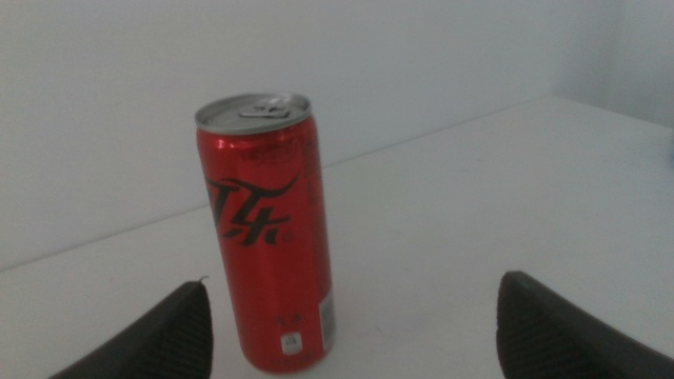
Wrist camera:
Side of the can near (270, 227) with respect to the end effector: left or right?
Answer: left
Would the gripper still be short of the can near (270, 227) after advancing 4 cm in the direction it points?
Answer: Yes
